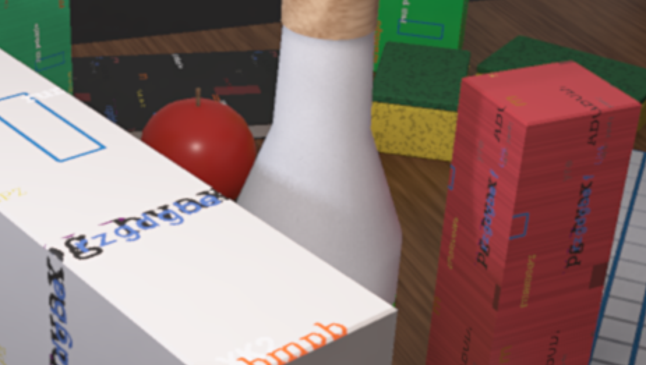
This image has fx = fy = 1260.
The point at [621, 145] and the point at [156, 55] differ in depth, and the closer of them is the point at [621, 145].
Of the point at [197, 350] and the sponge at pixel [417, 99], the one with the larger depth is the sponge at pixel [417, 99].
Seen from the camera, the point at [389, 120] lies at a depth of 77.3 centimeters.
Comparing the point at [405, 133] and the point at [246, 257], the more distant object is the point at [405, 133].
